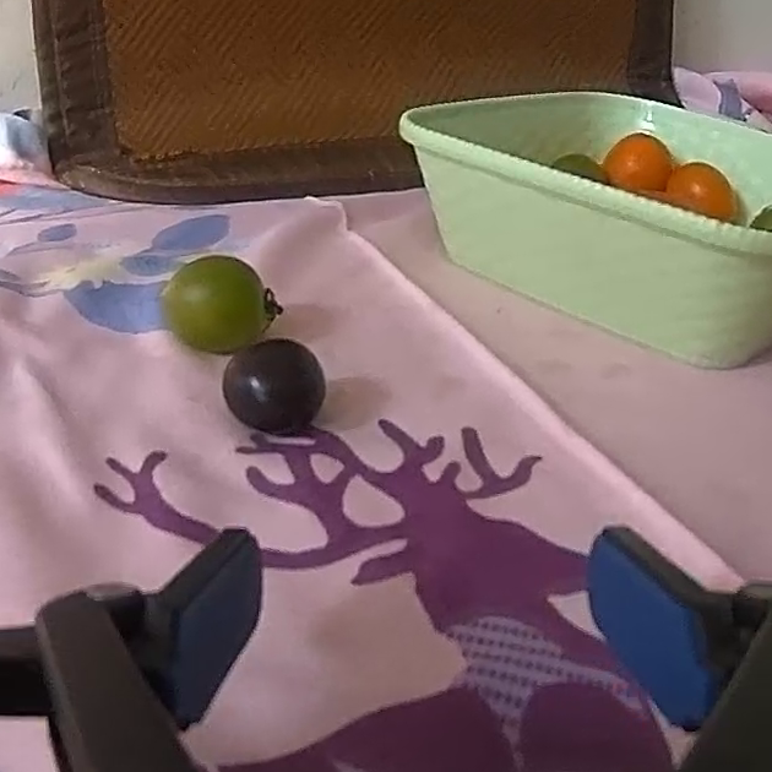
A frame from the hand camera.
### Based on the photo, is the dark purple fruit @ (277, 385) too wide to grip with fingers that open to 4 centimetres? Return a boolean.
False

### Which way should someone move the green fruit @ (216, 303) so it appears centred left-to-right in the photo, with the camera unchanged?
Right.

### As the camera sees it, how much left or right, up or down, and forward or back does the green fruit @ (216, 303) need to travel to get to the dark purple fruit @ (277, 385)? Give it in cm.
Right by 2.4 centimetres / down by 2.2 centimetres / back by 3.1 centimetres.

